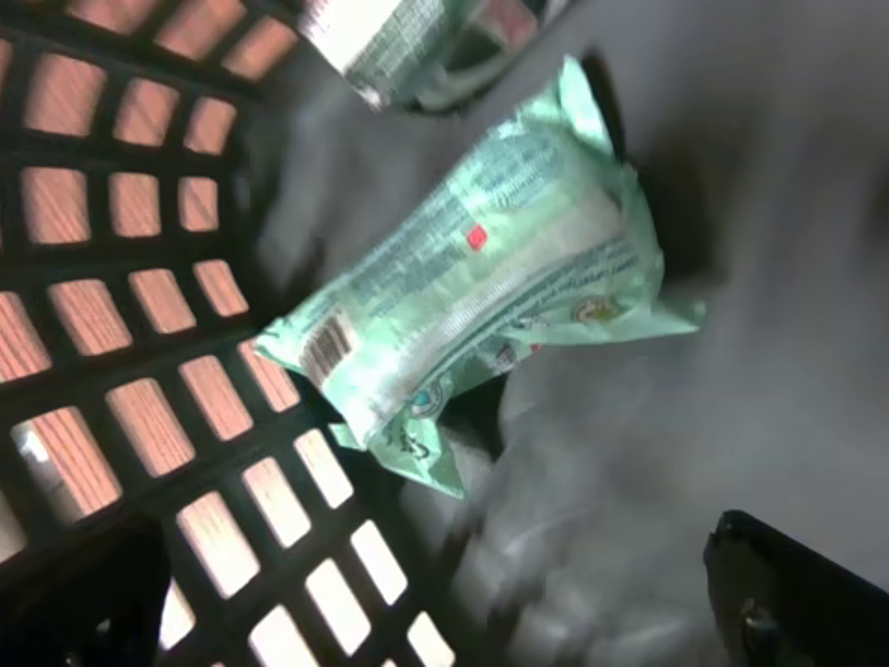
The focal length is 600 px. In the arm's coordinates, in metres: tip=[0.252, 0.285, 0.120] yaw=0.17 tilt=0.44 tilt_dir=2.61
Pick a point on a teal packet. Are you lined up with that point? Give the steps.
Teal packet: at (515, 269)
Spot straight below the gripper: (539, 391)
Gap right in the image: about -0.001 m
Gap up in the image: about 0.040 m
Image right, in the arm's axes = (cos(yaw), sin(yaw)) = (cos(0.17), sin(0.17)) = (0.986, 0.169)
Image up, in the arm's axes = (-sin(yaw), cos(yaw)) = (-0.169, 0.986)
Move = gap right * image right + gap up * image up = -0.001 * (0.986, 0.169) + 0.040 * (-0.169, 0.986) = (-0.008, 0.039) m
Goal = tip + move = (0.252, 0.285) + (-0.008, 0.039) = (0.244, 0.324) m
Length of the move = sqrt((-0.008)^2 + 0.039^2) = 0.040 m
Lined up (within 0.02 m)? 0.040 >= 0.02, so no
